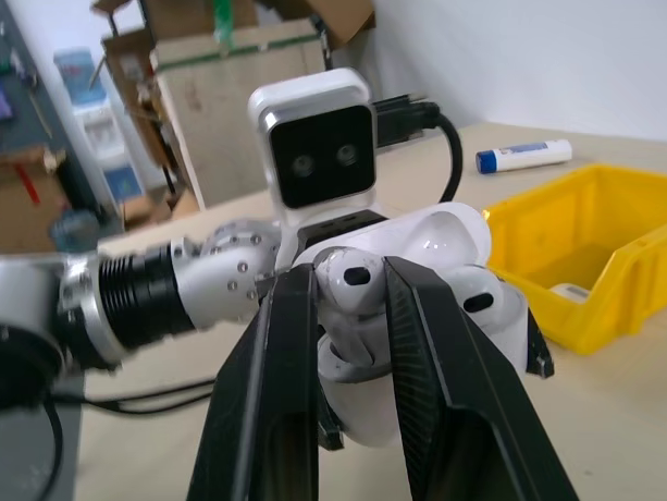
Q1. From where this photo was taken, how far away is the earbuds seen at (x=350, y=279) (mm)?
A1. It's roughly 98 millimetres from the lens.

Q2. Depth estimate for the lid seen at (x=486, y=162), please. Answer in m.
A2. Somewhere near 0.653 metres.

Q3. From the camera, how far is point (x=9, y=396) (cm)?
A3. I'd say 21.8 centimetres.

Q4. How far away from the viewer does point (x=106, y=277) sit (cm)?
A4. 23.4 centimetres from the camera.

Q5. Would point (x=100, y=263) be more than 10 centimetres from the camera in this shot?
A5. yes

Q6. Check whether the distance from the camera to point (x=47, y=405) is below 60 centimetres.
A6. yes

